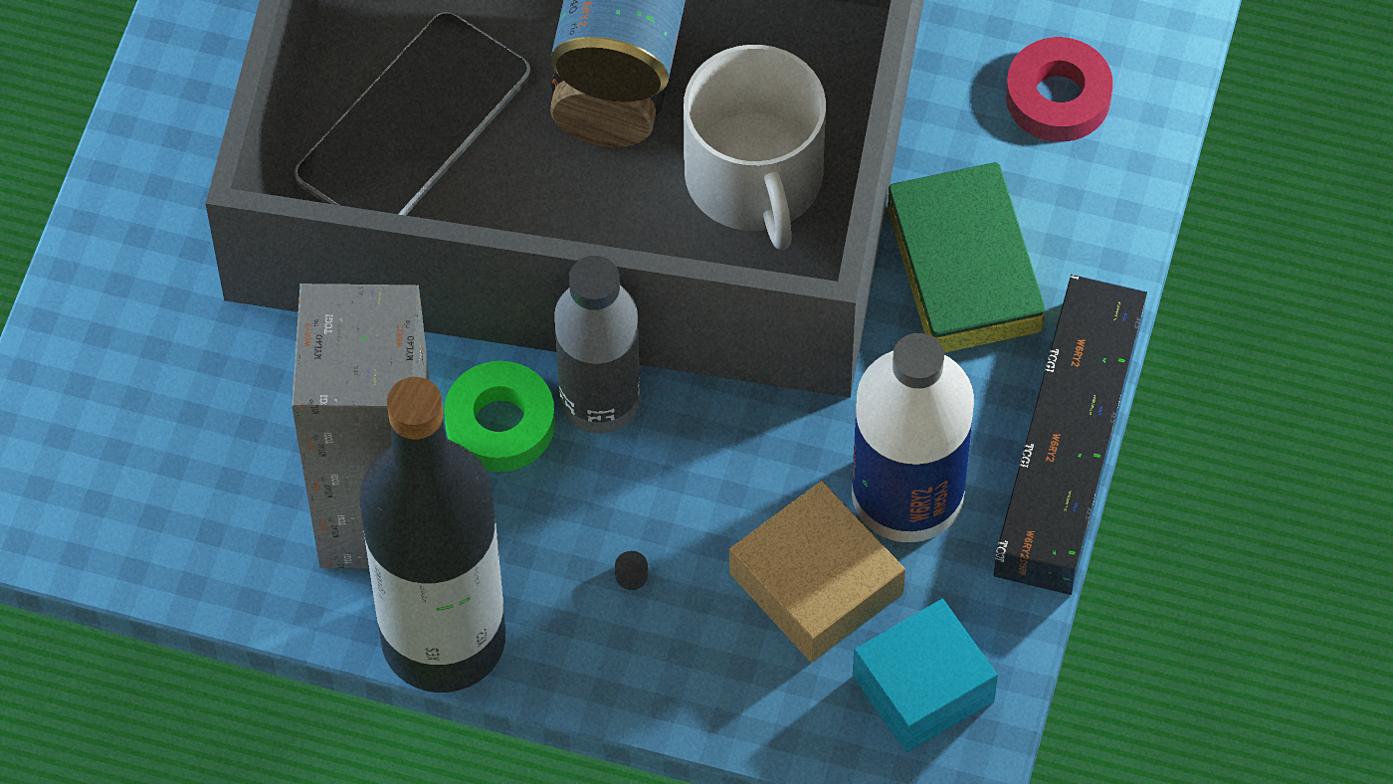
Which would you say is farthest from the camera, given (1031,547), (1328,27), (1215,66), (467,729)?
(1328,27)

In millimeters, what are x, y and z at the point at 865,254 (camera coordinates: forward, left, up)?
(2773, -102, 83)

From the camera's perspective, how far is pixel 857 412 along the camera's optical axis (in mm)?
2725

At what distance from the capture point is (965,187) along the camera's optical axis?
9.502 feet

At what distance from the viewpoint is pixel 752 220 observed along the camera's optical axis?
2.90 metres

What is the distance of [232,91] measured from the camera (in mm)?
2967

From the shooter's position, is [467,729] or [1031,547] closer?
[1031,547]

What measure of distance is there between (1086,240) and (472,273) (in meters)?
0.40

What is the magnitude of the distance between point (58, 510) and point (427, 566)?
0.32 meters

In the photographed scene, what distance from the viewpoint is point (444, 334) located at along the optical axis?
288.0 cm

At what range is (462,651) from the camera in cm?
271.8

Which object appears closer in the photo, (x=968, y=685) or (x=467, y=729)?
(x=968, y=685)

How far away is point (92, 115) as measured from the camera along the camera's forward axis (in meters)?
2.96

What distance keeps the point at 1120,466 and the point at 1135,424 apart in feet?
0.14

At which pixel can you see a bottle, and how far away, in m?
[597,348], 2.752 m

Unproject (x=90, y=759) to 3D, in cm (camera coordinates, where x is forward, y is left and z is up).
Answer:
(375.4, 49.6, -30.1)

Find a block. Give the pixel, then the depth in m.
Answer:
(924, 675), 2.724 m

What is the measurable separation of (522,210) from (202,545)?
30.5cm

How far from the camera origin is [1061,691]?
12.400 feet
